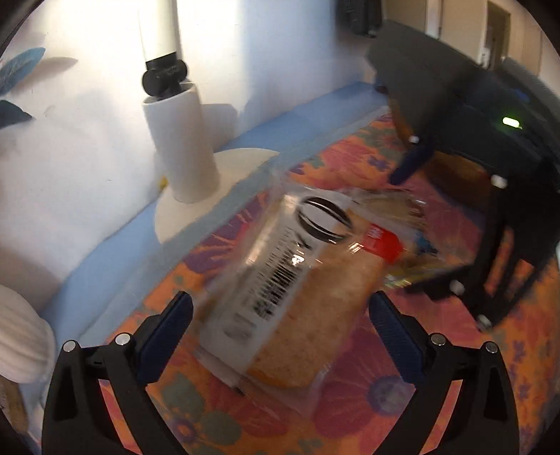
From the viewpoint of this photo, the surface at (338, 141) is 260 mm away.
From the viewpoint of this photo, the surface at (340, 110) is 359 mm away.
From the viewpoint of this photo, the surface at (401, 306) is 140 mm away.
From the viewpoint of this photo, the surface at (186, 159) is 167 mm away.
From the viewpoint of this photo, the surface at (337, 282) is 111 mm away.
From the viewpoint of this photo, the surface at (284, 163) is 202 mm away.
